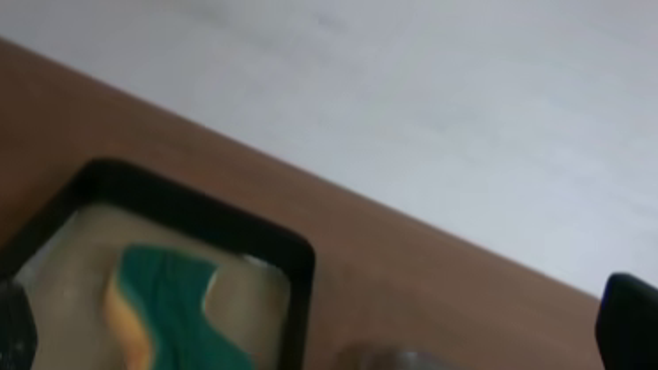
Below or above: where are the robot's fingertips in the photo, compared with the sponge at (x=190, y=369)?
In the photo, the robot's fingertips are above the sponge at (x=190, y=369).
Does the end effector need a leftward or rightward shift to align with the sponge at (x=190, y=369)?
Pretty sure it's left.
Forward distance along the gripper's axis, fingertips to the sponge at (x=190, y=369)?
0.149 metres or so.
